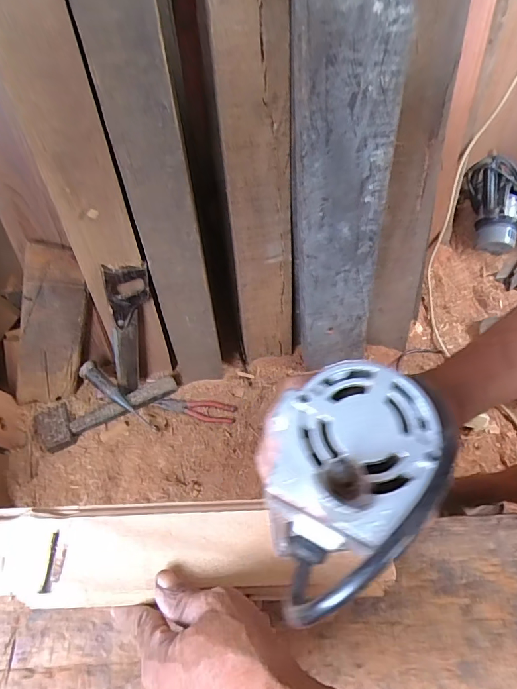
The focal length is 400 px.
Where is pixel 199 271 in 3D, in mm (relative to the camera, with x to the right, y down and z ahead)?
(-116, -144, 804)

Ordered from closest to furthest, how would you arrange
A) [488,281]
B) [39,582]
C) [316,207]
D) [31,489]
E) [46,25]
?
[39,582]
[46,25]
[316,207]
[31,489]
[488,281]

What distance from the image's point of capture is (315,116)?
1.957 feet

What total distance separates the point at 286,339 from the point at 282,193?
1.229 feet

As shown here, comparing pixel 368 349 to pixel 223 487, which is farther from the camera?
pixel 368 349

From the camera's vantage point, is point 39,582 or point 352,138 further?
point 352,138

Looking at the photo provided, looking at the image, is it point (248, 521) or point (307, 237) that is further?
point (307, 237)

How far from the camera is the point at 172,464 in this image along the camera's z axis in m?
0.94

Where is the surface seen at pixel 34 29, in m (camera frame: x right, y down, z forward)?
(-0.292, -0.411, 0.528)

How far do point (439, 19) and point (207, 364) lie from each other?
80.8 centimetres

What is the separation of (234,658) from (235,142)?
27.34 inches

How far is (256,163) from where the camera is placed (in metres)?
0.72

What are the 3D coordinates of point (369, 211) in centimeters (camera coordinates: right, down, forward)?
(19.6, -23.4, 71.3)

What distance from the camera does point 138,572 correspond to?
30.4cm

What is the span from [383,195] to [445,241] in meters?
0.61

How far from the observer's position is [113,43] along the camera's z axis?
1.716ft

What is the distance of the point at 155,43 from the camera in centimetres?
52.2

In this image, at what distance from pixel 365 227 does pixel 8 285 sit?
0.85 metres

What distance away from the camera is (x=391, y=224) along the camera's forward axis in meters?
0.88

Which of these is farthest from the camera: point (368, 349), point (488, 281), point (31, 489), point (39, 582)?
point (488, 281)

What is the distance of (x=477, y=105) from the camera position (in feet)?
3.28

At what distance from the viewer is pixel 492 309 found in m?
1.11

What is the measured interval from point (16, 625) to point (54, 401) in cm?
74.2
